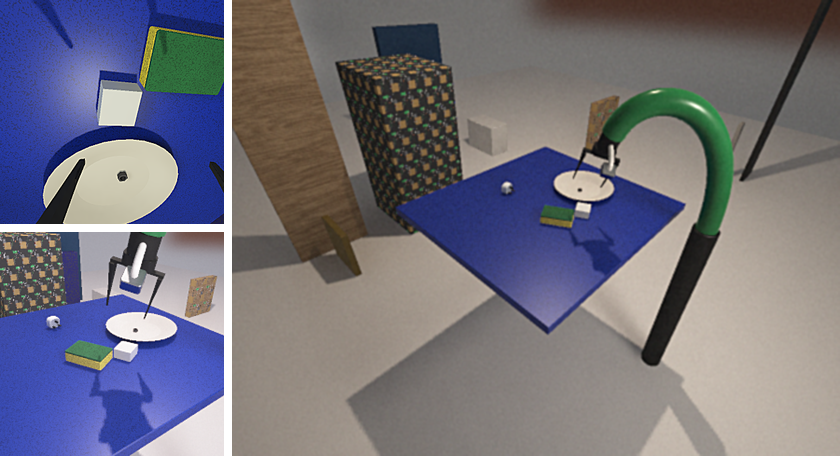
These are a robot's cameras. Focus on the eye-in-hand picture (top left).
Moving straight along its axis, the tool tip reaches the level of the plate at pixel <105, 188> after 0.159 m.
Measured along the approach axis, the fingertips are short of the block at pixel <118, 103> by 0.101 m.
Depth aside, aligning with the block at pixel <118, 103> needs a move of 0.030 m to the left and 0.016 m up.
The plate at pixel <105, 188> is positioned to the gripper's left.
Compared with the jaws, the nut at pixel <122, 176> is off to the left.
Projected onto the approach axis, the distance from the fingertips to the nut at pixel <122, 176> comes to 0.161 m.
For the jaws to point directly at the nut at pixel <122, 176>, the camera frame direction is down.
